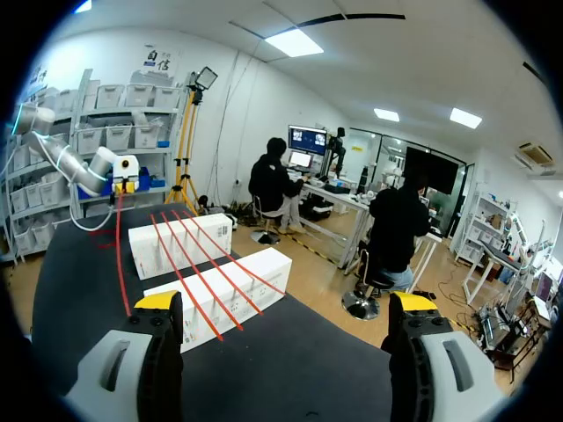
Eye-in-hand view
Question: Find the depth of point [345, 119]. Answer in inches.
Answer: It's roughly 202.5 in from the lens.

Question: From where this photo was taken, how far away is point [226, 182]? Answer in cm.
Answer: Somewhere near 287.6 cm.

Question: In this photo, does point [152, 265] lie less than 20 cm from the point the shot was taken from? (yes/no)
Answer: No.

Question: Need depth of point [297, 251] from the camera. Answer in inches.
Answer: Approximately 85.2 in.

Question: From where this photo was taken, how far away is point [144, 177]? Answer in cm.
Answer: Looks like 138.5 cm.

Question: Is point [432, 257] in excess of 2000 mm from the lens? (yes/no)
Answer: Yes.

